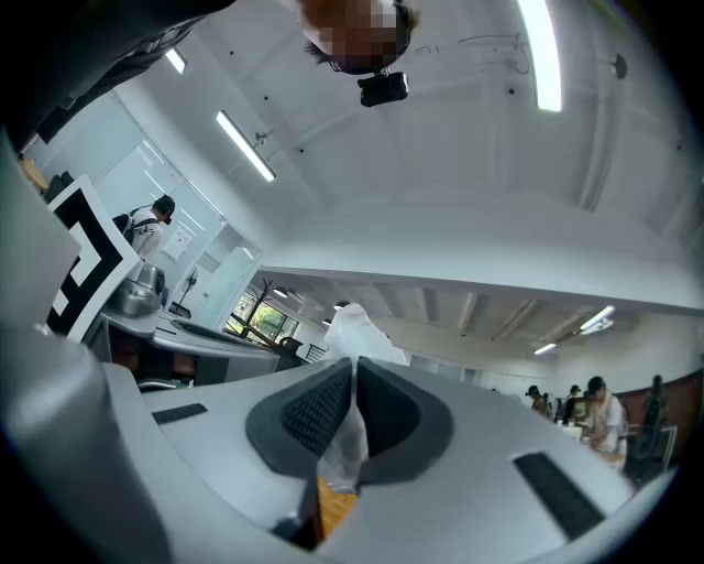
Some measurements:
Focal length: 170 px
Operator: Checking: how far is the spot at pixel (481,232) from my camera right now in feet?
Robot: 5.0 ft
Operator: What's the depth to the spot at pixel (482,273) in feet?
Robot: 4.3 ft
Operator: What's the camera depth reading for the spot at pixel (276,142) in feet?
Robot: 7.7 ft
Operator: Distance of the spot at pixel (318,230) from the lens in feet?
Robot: 10.0 ft
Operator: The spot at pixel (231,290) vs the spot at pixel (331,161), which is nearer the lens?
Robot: the spot at pixel (331,161)
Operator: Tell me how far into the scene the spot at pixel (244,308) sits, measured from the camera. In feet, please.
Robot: 19.0 ft
